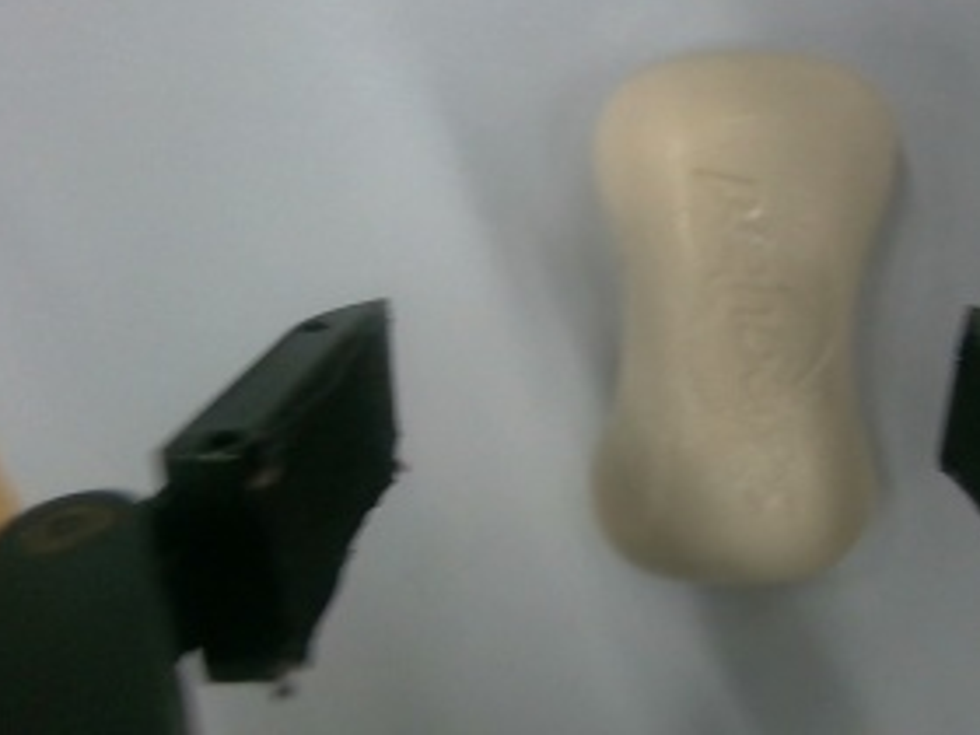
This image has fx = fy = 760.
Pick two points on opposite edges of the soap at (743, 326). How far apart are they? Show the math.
True span ~ 9.2 cm
Endpoints: (741, 583), (746, 54)
Span in the image = sqrt((746 - 741)**2 + (583 - 54)**2) = 529 px
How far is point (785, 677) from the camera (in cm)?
16.8
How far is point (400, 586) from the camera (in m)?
0.166
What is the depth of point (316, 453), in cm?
7.5
